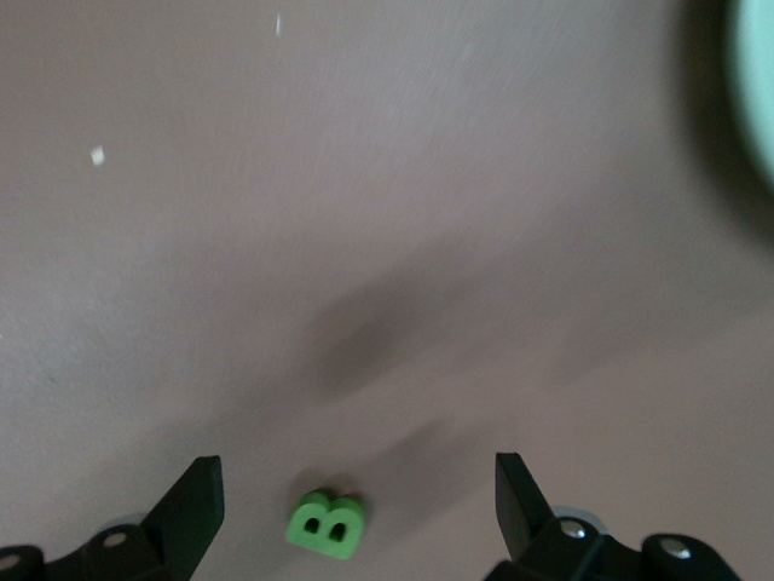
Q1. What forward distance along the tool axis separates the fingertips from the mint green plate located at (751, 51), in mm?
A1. ~9 mm

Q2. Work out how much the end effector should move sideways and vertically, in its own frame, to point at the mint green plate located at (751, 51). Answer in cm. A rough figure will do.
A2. right by 13 cm, then up by 14 cm

